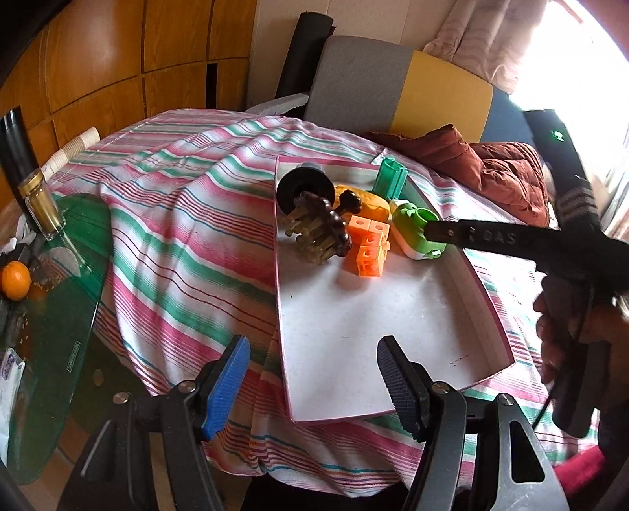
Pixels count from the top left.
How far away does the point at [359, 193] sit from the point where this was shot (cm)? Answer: 25.4 cm.
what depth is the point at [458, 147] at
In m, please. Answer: 0.364 m.
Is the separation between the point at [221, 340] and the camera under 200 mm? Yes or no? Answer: Yes.
